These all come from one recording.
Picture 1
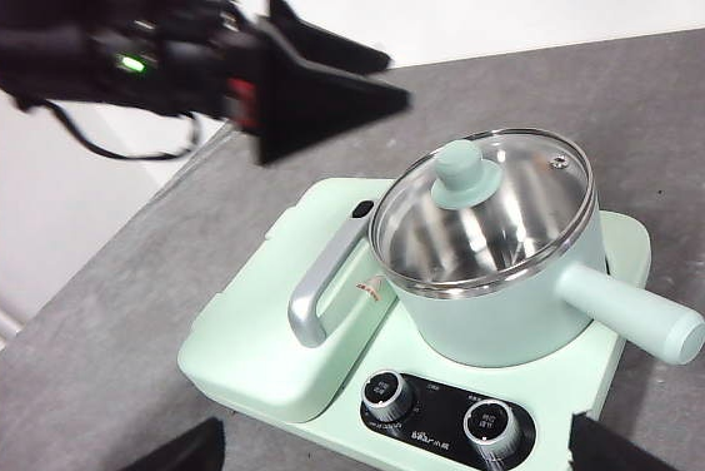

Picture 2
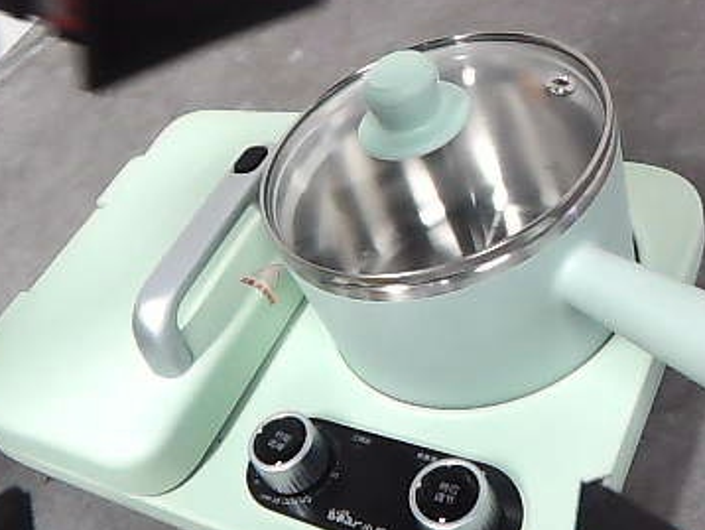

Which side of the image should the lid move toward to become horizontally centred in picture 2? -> left
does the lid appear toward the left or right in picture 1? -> right
